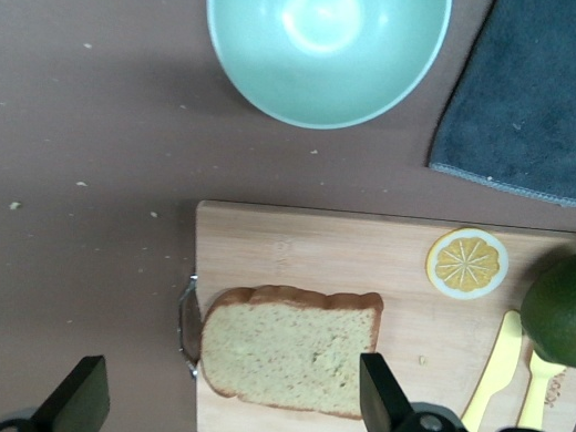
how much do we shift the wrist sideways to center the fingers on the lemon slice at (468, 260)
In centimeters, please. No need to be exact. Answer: From here, 17 cm to the right.
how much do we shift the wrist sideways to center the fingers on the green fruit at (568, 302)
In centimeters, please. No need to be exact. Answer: From here, 21 cm to the right.
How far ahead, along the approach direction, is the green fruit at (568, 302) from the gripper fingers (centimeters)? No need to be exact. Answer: I'd say 10 cm.
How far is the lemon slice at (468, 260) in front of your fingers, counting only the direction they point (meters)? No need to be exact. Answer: I'd say 0.15 m.
